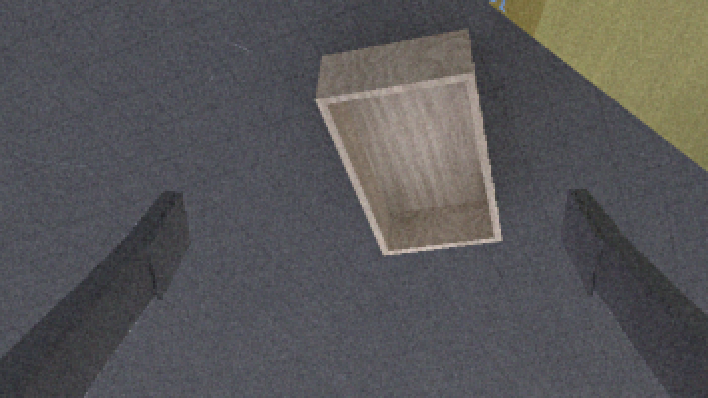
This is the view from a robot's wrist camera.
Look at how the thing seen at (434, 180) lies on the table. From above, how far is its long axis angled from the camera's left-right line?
74°
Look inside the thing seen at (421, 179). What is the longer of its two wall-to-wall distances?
8.8 cm
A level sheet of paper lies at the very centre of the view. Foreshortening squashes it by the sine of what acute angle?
39°
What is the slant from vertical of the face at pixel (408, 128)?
90°
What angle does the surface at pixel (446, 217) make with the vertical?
0°
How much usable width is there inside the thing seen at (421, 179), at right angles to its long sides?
4.6 cm
